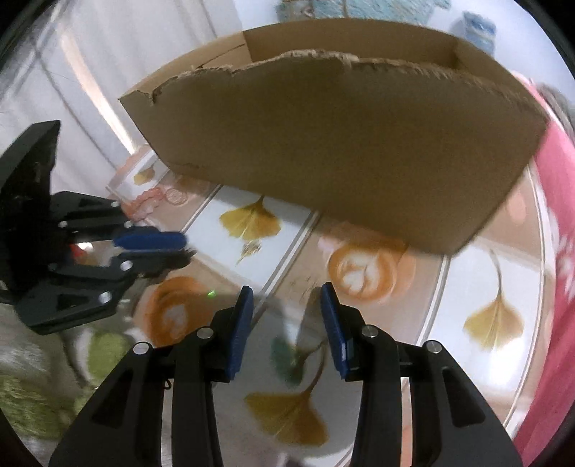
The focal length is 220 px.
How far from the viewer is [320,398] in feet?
0.314

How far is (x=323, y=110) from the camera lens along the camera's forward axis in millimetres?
80

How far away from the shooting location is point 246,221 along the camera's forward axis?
16.7cm

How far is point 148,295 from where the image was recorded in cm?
15.2

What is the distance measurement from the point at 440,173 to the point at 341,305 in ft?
0.245

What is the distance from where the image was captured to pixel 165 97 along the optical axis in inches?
4.34

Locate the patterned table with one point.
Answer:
(478, 279)

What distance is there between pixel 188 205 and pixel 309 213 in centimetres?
11.4

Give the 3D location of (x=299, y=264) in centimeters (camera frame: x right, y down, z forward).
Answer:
(0.9, 1.7, 14.0)

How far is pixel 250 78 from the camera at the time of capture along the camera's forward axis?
0.079 meters

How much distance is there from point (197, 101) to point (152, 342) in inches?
6.58

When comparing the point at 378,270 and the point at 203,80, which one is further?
the point at 378,270

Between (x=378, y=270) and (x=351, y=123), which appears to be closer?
(x=351, y=123)

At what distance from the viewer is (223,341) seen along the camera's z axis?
7.5 centimetres

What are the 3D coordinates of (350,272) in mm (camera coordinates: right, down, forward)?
(40, 21, 130)

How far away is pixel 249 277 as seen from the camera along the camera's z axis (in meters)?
0.143

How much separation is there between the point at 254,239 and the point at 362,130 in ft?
0.342

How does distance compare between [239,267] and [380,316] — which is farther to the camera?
[239,267]
